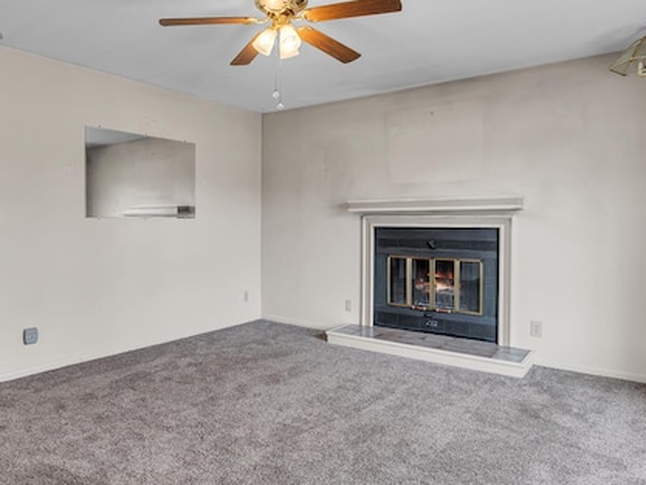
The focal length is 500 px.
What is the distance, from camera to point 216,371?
3.70m

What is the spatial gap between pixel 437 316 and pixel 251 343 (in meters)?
1.69

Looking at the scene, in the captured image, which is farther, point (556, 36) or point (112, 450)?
point (556, 36)

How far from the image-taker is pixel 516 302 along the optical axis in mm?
4224

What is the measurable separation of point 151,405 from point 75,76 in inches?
101

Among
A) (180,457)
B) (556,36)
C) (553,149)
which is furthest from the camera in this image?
(553,149)

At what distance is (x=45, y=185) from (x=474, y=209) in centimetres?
340

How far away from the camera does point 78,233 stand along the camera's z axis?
12.3ft

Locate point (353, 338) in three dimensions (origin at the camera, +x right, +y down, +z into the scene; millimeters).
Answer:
(259, 850, 4493)

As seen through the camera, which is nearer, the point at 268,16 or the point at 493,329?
the point at 268,16

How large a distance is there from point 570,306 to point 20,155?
4.23 meters

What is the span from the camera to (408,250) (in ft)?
15.5

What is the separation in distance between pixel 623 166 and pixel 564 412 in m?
1.83

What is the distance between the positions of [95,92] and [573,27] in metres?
3.44

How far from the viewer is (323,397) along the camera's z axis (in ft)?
10.6

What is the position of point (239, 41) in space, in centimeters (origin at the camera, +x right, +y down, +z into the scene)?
(-57, -136, 330)

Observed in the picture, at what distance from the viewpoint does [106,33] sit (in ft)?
10.1

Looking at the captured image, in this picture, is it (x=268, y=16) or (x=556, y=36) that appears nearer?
(x=268, y=16)

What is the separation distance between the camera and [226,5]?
9.15 feet

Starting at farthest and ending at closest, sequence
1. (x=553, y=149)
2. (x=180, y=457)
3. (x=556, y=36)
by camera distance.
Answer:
1. (x=553, y=149)
2. (x=556, y=36)
3. (x=180, y=457)

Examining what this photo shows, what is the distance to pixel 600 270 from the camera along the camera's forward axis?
3.91 metres

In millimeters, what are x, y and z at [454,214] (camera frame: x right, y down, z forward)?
(1115, -242, 4437)

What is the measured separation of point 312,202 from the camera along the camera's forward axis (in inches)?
208
